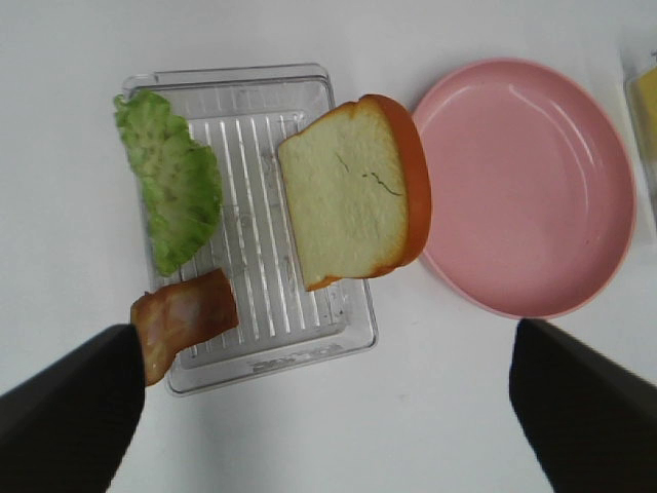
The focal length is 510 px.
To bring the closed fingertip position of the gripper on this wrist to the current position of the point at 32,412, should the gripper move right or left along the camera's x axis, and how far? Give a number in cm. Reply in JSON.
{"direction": "left", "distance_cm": 4.6}

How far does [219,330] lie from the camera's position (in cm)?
34.3

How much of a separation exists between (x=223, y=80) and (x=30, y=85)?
13.2 cm

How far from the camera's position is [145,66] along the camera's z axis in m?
0.365

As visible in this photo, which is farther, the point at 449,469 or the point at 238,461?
the point at 449,469

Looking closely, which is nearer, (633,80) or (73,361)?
(73,361)

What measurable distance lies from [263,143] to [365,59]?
115 mm

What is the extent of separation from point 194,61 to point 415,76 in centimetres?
17.8

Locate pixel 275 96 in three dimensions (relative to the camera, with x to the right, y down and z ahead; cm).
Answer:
(-3.6, -9.1, 36.1)

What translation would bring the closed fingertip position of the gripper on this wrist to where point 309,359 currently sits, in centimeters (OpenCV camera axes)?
(-1.1, 5.2, 19.0)

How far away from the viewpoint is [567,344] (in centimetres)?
10.3

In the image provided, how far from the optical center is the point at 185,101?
0.339 m

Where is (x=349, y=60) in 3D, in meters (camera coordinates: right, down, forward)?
(0.018, -0.133, 0.410)

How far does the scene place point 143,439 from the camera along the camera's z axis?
12.91 inches

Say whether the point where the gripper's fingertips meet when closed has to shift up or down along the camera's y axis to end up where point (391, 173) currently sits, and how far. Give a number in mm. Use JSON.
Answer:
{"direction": "up", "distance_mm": 58}

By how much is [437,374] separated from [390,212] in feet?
0.591

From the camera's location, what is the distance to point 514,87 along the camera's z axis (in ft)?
1.412

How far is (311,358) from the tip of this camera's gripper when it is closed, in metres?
0.199

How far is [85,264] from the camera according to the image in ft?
1.093

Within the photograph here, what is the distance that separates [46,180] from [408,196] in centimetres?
23.9

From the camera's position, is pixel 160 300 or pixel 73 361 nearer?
pixel 73 361

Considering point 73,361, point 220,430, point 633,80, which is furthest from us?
point 633,80

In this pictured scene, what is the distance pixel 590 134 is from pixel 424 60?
15.5cm

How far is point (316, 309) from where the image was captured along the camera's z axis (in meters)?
0.369

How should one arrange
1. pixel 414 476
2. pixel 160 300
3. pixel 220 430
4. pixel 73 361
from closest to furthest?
1. pixel 73 361
2. pixel 160 300
3. pixel 220 430
4. pixel 414 476

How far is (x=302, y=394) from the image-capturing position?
0.359 m

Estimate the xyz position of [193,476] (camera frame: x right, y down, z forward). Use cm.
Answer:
(-8.7, 16.4, 33.2)
